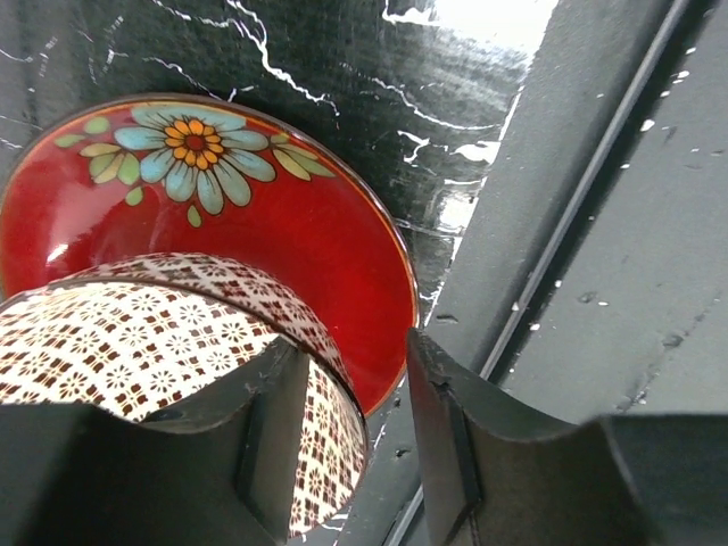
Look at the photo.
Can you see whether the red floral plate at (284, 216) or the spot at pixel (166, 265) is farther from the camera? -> red floral plate at (284, 216)
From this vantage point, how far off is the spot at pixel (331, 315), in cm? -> 17.7
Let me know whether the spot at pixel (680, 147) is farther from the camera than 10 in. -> No.
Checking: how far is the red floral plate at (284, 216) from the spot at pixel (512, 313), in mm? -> 104
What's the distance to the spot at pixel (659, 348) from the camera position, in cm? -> 18.7
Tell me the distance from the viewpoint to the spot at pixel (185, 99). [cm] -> 12.8
